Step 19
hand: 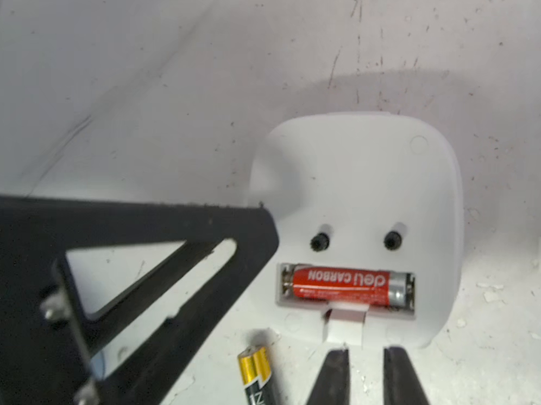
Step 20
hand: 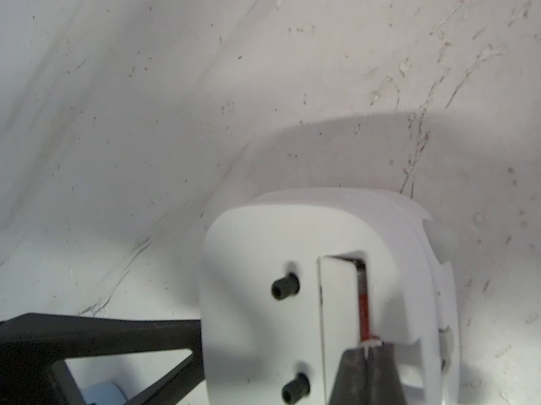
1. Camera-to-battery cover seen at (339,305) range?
Close to 10.9cm.
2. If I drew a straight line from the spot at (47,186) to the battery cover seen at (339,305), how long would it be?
About 31.4cm, straight-line.
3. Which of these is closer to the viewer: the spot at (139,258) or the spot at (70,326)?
I'd say the spot at (70,326).
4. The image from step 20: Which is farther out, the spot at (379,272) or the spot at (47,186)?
The spot at (47,186), by depth.
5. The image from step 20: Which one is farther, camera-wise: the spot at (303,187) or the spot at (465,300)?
The spot at (303,187) is further away.
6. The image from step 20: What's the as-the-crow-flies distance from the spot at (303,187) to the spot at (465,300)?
It's about 7.9cm.
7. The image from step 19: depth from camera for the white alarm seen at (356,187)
14.5cm.
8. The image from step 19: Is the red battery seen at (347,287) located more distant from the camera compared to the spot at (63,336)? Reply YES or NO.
YES
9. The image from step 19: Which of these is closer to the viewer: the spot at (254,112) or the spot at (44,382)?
The spot at (44,382) is closest.
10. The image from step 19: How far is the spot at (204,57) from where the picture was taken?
Its depth is about 22.1cm.
